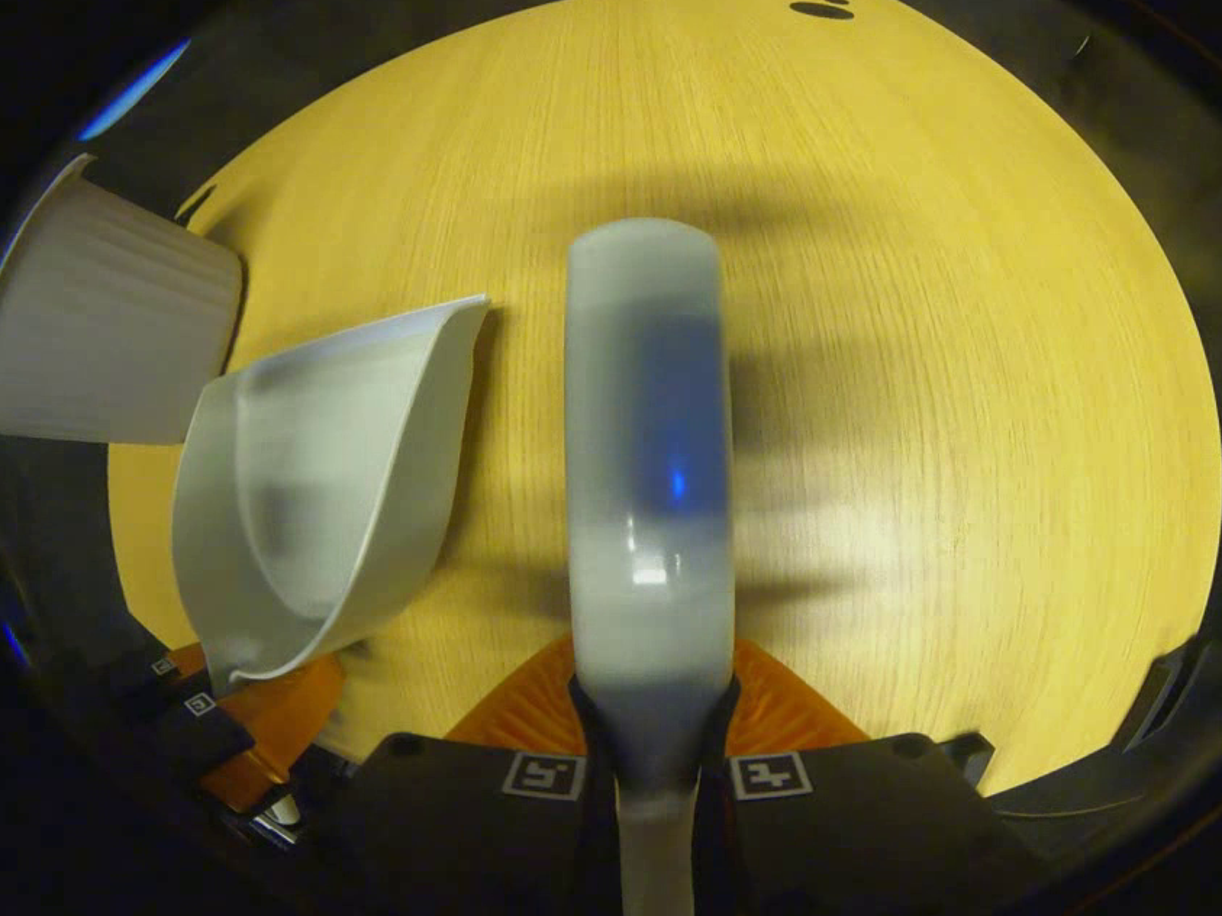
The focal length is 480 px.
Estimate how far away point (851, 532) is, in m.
0.151
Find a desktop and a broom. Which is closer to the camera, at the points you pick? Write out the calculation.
Desktop: at (948, 355), depth ≈ 14.1 cm
Broom: at (647, 457), depth ≈ 9.4 cm
Comparison: 9.4 < 14.1
Answer: broom
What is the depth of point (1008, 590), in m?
0.140
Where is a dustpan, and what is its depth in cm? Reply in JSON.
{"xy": [332, 486], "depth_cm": 19.1}
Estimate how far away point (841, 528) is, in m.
0.152
